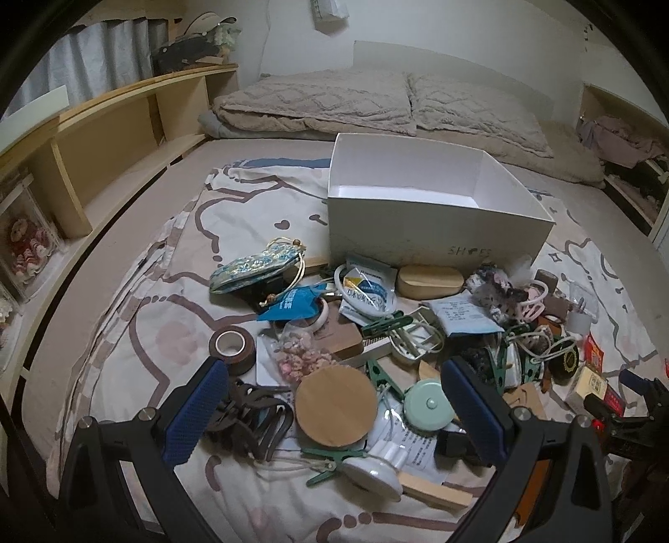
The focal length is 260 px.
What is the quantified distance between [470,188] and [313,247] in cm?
38.0

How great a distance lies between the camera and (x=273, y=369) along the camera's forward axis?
22.6 cm

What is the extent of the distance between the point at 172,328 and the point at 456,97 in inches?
48.04

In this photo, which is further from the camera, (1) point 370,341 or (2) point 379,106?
(2) point 379,106

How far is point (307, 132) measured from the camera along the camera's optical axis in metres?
0.797

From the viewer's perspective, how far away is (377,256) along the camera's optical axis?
31.1cm

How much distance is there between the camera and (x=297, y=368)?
220 millimetres

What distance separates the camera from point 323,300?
0.895 feet

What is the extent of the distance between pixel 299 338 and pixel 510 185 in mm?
429

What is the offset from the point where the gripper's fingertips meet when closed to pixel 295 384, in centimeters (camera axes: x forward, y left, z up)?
(8.0, 3.2, -5.1)

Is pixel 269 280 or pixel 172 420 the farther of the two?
pixel 269 280

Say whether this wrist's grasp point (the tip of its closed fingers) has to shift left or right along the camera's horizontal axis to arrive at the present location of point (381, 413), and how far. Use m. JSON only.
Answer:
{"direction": "right", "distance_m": 0.045}

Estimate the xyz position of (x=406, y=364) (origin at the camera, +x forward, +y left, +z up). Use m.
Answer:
(0.244, -0.075, -0.080)

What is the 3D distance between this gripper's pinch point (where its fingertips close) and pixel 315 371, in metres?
0.081

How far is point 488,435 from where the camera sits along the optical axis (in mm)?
63

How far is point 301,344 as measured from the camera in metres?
0.236

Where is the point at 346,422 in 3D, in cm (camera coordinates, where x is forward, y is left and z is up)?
(18.6, -1.2, -11.0)

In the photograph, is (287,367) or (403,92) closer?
(287,367)

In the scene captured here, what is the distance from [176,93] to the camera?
68.6cm

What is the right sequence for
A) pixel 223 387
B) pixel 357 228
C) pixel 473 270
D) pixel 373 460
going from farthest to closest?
pixel 473 270
pixel 357 228
pixel 373 460
pixel 223 387

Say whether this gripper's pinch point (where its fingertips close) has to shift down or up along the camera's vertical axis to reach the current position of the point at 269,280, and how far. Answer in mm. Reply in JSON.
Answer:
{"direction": "up", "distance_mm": 40}

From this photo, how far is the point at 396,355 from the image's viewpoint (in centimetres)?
24.4

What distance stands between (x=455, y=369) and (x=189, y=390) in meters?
0.106

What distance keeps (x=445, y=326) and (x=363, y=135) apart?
0.396 m

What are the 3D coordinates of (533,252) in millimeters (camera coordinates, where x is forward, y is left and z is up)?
(277, -282, 47)

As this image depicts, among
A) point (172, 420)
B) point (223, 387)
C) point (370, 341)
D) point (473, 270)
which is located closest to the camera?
point (172, 420)

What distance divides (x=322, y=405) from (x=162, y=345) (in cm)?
20.5
